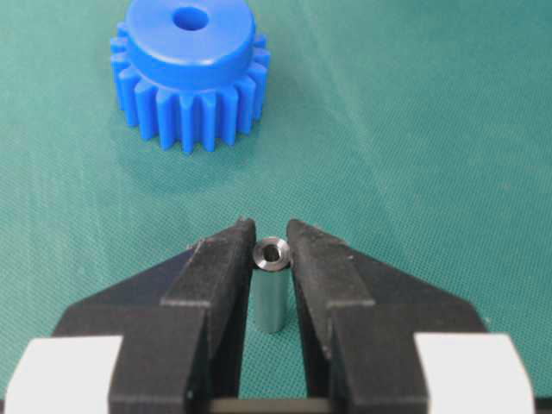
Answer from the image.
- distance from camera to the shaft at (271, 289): 6 inches
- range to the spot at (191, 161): 9 inches
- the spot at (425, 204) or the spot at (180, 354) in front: the spot at (180, 354)
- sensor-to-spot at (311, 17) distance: 11 inches
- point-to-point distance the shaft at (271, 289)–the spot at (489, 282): 4 inches
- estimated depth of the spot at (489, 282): 9 inches
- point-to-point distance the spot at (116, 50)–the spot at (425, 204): 6 inches
